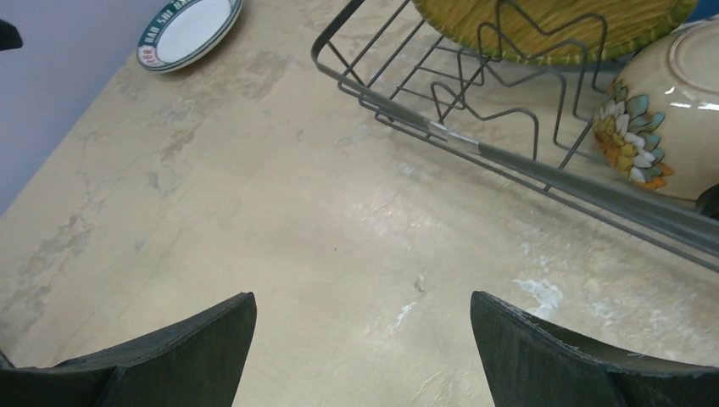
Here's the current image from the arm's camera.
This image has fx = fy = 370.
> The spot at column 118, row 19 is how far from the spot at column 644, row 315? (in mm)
857 millimetres.
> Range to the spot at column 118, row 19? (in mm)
654 millimetres.
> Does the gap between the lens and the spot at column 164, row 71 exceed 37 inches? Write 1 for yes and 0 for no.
0
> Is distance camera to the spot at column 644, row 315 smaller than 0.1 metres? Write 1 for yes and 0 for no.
0
